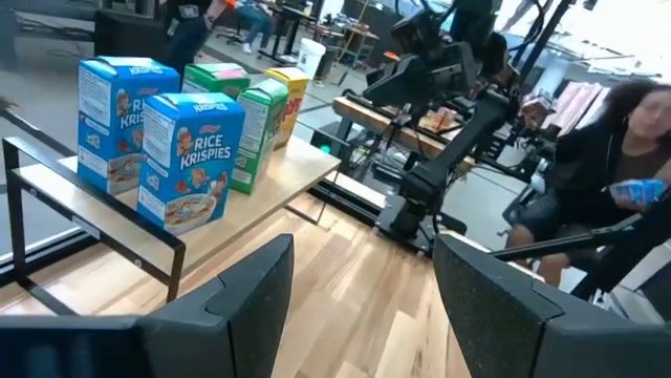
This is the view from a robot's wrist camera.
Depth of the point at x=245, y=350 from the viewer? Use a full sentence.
The range from the camera to the point at x=245, y=350 is 6.5 centimetres.

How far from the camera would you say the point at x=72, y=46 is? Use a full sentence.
The point at x=72, y=46 appears at a camera distance of 318.6 centimetres.

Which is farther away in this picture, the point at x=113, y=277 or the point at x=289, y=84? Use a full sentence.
Comparing how far the point at x=113, y=277 and the point at x=289, y=84 are from the camera, the farther is the point at x=289, y=84.

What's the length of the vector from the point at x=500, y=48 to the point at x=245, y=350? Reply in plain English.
Straight-line distance, the point at x=500, y=48 to the point at x=245, y=350: 55.7 centimetres.

